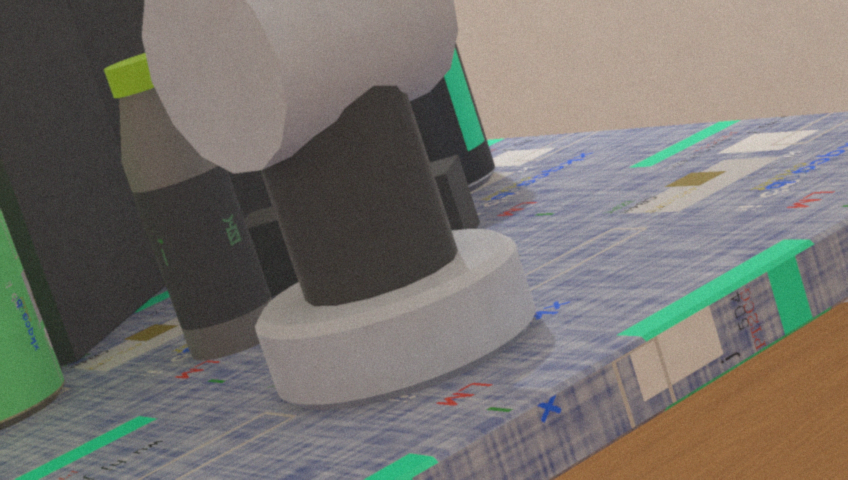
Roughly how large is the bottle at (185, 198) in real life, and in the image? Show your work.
True span ≈ 13.8 cm
Opposite edges: (135, 57), (240, 351)
Span in the image = √((240 − 135)² + (351 − 57)²) = 312 px
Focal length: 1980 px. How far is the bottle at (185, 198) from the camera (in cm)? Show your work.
Depth = focal length × true span / span in the image = 1980 × 13.8 / 312 = 87.6 cm
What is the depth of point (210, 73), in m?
0.734
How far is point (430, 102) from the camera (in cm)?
103.9
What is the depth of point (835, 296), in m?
0.776
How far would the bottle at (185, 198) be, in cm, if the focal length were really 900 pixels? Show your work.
Depth = focal length × true span / span in the image = 900 × 13.8 / 312 = 39.8 cm
